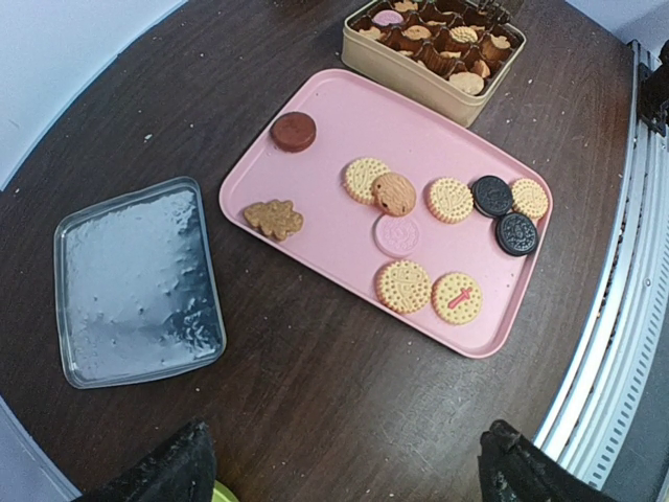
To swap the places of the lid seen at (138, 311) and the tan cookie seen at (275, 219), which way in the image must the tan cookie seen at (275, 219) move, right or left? left
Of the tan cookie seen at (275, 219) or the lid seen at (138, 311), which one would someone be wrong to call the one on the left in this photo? the tan cookie
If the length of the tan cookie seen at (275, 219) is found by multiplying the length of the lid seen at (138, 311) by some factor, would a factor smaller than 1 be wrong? no
